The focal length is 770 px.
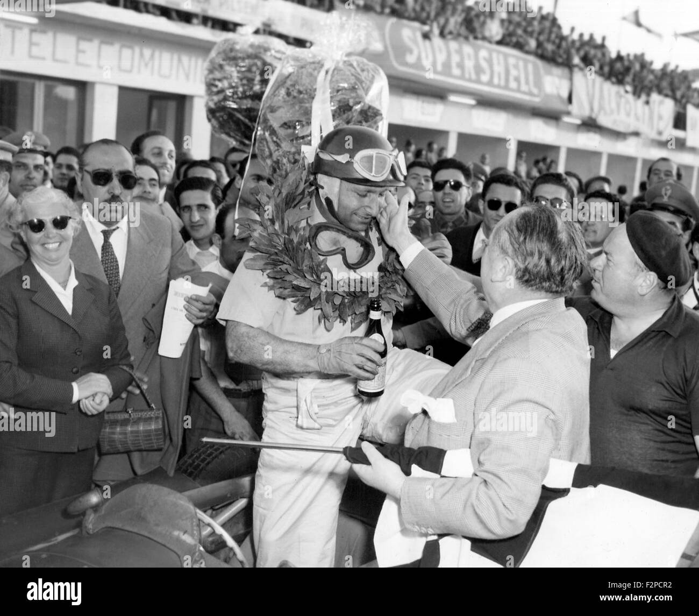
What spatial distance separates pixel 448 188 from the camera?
260 inches

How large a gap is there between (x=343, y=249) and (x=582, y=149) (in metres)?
21.6

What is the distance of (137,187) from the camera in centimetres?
568

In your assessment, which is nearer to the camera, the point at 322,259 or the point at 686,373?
the point at 686,373

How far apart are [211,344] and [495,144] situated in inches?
674

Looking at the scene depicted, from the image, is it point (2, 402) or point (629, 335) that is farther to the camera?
point (2, 402)

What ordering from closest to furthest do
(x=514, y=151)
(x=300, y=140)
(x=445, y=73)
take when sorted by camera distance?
(x=300, y=140)
(x=445, y=73)
(x=514, y=151)

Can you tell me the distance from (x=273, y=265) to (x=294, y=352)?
38 centimetres

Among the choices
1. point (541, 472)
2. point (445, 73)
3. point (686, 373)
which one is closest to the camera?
point (541, 472)

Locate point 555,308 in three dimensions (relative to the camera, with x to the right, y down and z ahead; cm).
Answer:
(62, 0, 233)

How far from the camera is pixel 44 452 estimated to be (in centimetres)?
341

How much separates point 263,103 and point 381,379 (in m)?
1.72

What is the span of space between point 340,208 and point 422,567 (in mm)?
1503

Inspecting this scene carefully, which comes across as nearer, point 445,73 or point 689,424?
point 689,424

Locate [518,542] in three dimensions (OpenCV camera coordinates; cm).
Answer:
(49, 67, 221)

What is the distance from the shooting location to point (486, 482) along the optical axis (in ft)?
6.67

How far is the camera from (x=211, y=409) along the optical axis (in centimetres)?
424

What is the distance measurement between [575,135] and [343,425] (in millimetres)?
20355

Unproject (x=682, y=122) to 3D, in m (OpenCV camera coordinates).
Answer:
(10.51, -5.83, 24.30)

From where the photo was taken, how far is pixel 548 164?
16562 mm

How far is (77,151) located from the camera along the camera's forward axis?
8242mm

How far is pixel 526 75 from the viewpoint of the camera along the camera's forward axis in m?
18.0

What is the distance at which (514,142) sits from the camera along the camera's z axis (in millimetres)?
19969
